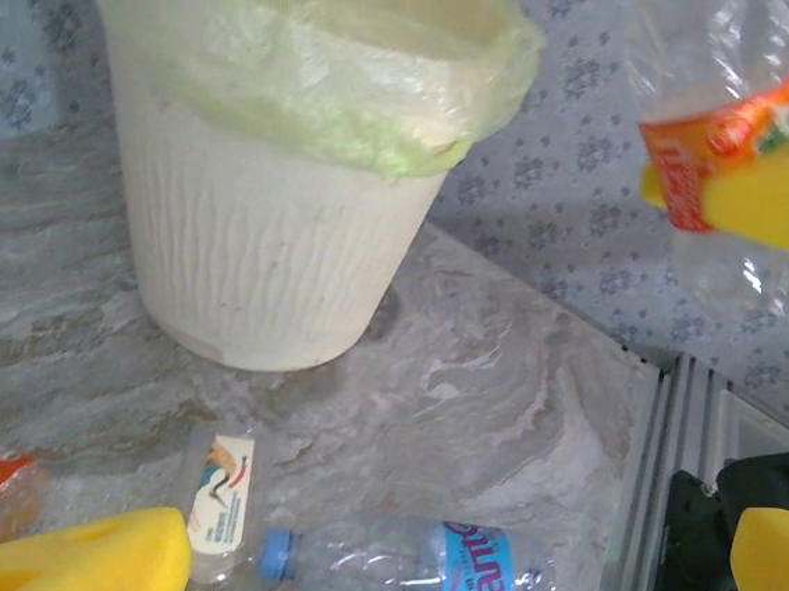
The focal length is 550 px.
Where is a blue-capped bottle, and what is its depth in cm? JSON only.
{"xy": [394, 570], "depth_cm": 35.7}
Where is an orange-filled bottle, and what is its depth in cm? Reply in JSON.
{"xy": [22, 476], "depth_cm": 30.6}
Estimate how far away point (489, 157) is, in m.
0.716
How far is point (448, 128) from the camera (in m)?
0.308
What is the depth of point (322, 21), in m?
0.260
